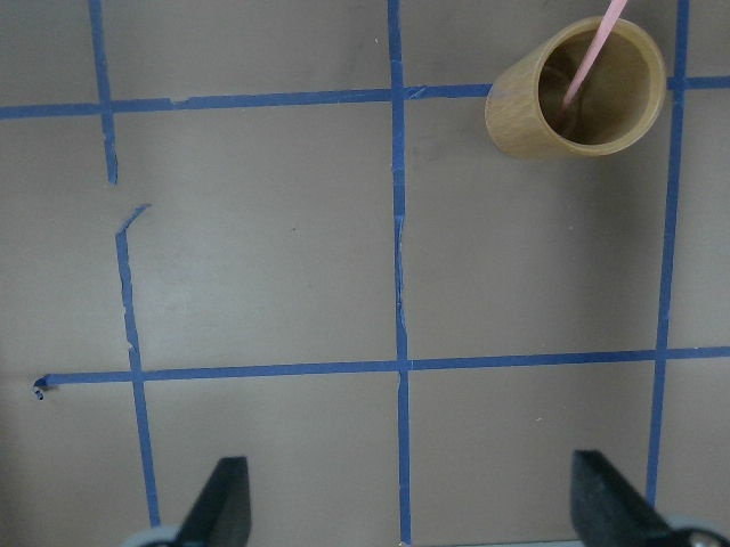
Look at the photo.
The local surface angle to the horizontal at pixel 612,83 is 90°.
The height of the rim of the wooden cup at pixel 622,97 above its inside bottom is 4.8 inches.
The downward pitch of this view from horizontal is 79°.
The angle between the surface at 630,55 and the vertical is 6°.
